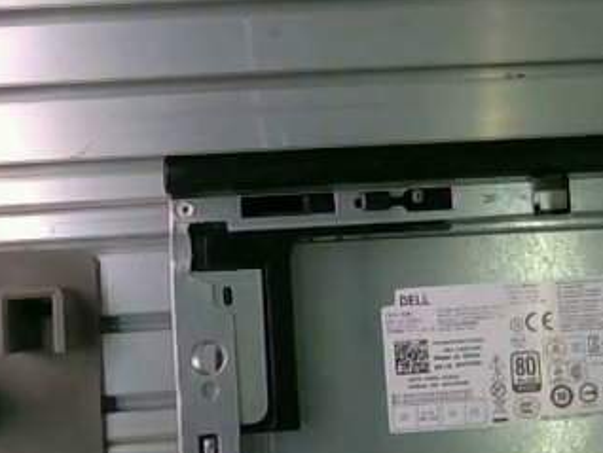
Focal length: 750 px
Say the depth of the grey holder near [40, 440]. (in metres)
0.351 metres.

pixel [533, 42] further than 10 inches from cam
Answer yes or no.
Yes.

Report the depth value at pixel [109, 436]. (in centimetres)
36.0 centimetres.

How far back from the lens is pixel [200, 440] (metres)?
0.201 metres.

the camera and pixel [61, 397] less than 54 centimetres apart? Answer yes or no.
Yes.

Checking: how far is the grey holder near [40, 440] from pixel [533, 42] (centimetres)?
32.3 centimetres.

